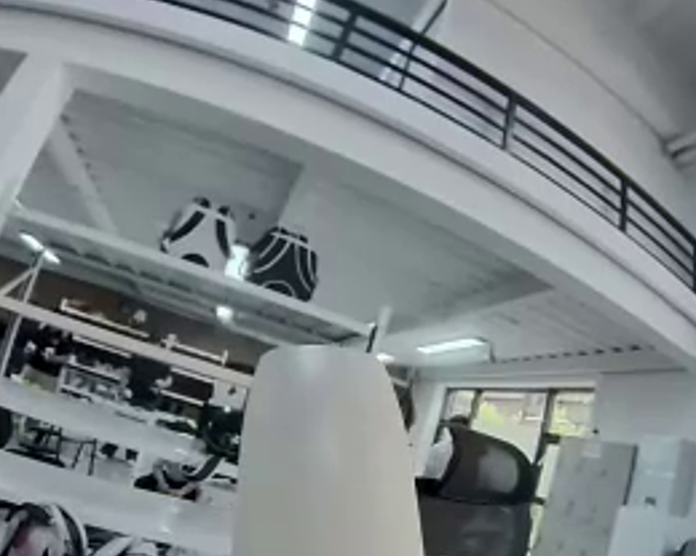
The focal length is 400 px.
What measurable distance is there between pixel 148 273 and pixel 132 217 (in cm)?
236.0

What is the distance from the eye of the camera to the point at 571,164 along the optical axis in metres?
3.00

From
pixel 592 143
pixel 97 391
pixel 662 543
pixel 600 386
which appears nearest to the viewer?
pixel 662 543

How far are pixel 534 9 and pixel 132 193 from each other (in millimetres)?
4027

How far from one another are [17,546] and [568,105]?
4646 millimetres

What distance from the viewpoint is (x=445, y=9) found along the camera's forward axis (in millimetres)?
3209

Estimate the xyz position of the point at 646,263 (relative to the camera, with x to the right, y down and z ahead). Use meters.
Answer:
(2.148, -0.181, 2.610)

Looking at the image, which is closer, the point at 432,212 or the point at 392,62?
the point at 432,212

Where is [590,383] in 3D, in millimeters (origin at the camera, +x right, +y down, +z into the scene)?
(2700, 1078, 4016)

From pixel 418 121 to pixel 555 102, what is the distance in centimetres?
195.2

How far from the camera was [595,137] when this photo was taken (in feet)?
11.07

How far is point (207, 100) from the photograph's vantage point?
1.88m

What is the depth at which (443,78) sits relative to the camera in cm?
271.1

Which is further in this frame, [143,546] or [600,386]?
[600,386]

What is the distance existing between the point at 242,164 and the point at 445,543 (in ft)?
8.72

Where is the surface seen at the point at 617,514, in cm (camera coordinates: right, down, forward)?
(236.7, 192.3, 273.8)

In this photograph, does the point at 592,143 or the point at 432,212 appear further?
the point at 592,143

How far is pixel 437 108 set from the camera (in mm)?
2633

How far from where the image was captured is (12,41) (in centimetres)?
163.0

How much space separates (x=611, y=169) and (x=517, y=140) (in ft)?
3.28

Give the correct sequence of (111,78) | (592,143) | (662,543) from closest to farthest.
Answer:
(111,78), (662,543), (592,143)

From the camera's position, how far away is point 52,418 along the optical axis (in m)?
1.42

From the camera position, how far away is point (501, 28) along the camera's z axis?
10.880ft
